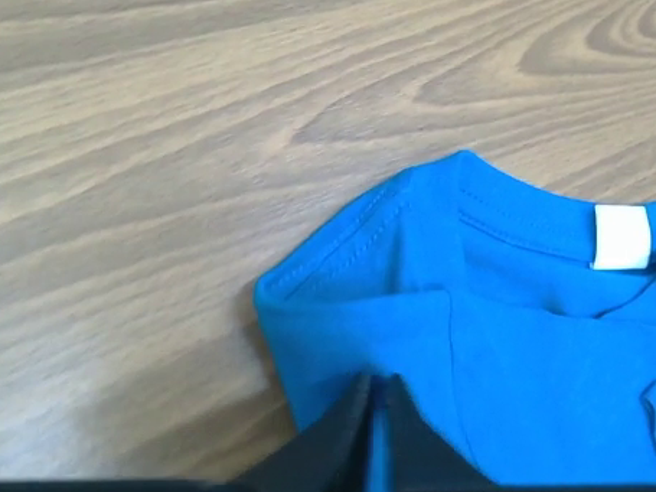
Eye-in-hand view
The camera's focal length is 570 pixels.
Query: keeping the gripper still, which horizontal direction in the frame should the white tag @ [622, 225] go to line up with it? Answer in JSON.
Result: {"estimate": "left"}
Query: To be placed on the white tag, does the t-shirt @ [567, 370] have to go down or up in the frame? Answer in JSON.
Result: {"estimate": "up"}
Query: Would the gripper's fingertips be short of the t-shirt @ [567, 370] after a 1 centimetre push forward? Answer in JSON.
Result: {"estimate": true}
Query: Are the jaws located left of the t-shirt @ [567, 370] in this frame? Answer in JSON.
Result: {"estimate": true}
